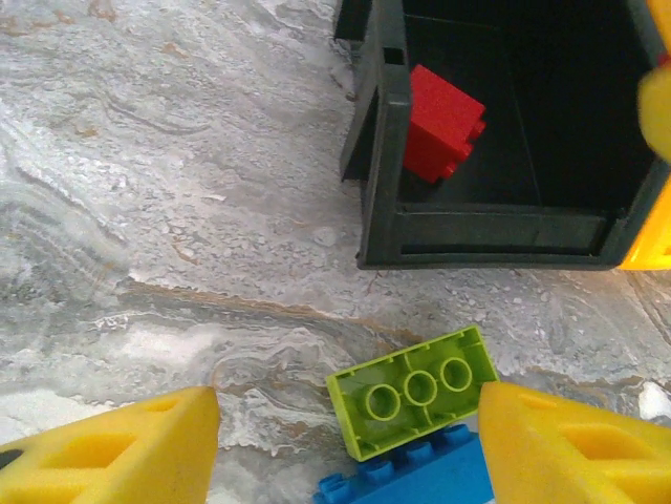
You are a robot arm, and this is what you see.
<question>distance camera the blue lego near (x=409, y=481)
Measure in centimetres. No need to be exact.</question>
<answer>14</answer>
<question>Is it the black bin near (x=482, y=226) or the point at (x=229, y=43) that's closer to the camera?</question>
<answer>black bin near (x=482, y=226)</answer>
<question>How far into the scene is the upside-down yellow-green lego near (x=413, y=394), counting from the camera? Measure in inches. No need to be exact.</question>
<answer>6</answer>
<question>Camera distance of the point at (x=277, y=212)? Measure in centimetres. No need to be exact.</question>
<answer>19</answer>
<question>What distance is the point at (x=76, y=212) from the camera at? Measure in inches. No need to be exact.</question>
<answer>7</answer>
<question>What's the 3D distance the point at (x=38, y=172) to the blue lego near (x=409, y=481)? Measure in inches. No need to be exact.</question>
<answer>8</answer>
